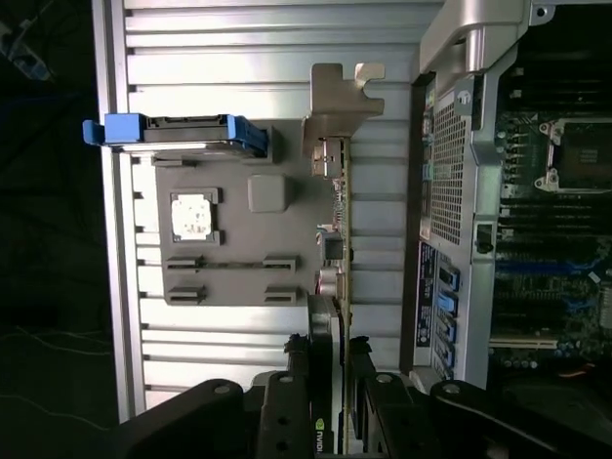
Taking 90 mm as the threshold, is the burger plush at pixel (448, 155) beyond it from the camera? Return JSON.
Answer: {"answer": null}
For this image, is the camera closer to the point at (433, 51) or not, when compared with the point at (87, 274)? Return JSON.
Answer: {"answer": true}
At which pixel can you see the gpu, and how far away, in millimeters? Return JSON.
Answer: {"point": [338, 251], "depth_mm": 155}
I need to know which is nearer the camera, the point at (12, 33) or the point at (179, 450). Return JSON.
Answer: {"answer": "point at (179, 450)"}
